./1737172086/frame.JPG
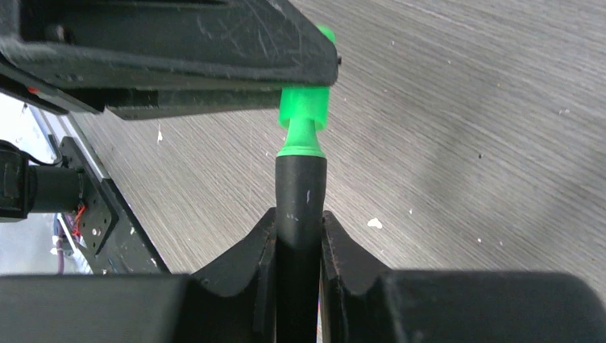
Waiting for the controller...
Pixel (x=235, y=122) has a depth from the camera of 33.7 cm.
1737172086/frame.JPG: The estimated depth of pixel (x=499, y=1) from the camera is 21.6 cm.
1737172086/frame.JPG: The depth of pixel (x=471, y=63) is 22.2 cm.
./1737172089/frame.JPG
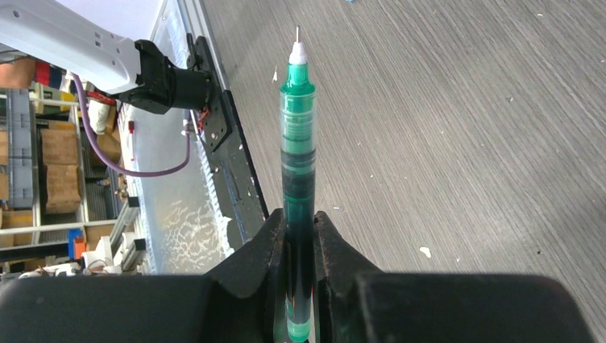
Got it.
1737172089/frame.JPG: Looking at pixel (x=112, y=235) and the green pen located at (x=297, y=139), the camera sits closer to the green pen located at (x=297, y=139).
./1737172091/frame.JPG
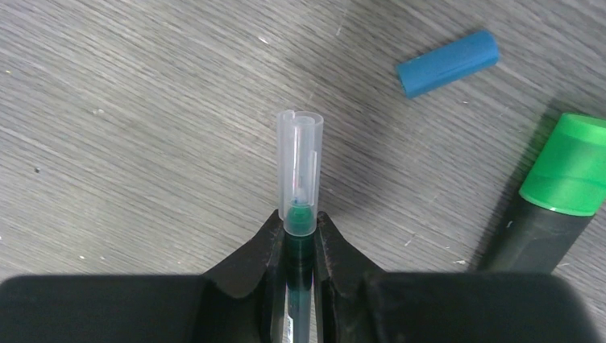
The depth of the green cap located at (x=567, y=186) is 12.2 cm.
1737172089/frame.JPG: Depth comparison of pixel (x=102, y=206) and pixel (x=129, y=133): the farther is pixel (x=102, y=206).
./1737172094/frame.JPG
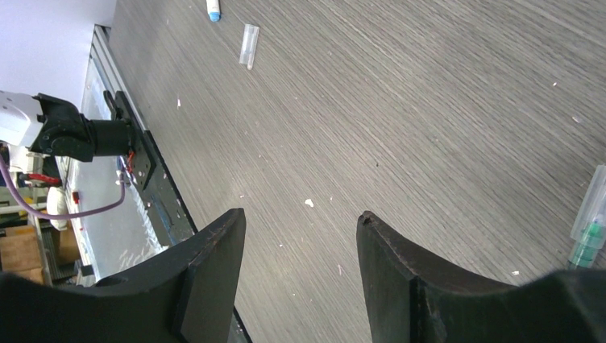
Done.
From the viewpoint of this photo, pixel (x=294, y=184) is 33.3 cm away.
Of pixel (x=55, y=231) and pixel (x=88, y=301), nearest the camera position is pixel (x=88, y=301).
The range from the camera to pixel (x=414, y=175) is 24.5 cm.
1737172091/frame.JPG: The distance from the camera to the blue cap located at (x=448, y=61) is 11.4 cm.
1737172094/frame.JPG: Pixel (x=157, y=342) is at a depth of 6.4 cm.
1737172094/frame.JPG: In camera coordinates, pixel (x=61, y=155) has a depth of 52.5 cm.
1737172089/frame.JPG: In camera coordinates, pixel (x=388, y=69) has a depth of 31.2 cm.
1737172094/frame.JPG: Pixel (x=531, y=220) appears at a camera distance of 19.6 cm.
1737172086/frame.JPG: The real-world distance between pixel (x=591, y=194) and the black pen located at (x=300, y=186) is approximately 17.1 cm.
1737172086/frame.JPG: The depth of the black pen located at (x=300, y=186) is 10.7 cm.
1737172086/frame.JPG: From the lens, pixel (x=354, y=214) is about 25.8 cm away.
